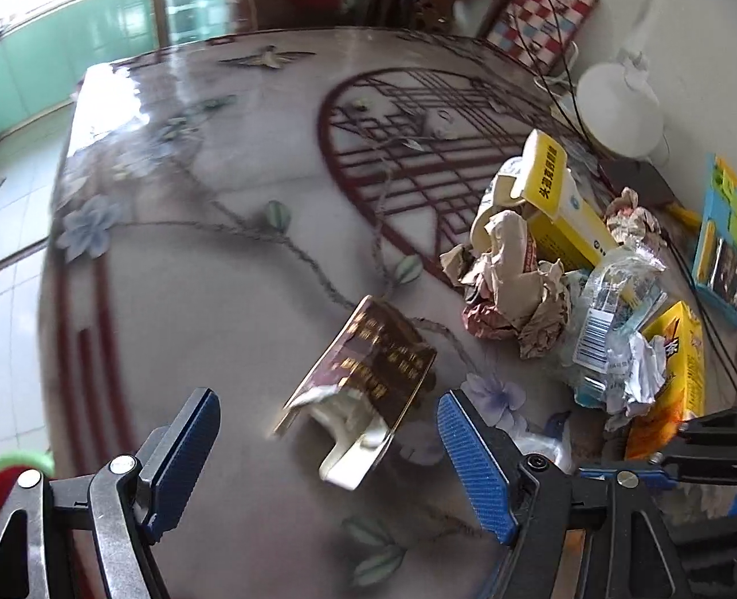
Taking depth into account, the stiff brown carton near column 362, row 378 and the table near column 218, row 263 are 4.7 inches apart.
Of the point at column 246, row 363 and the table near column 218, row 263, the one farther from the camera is the table near column 218, row 263.
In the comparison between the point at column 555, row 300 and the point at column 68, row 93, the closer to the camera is the point at column 555, row 300.
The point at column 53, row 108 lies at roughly 53.2 inches from the camera.
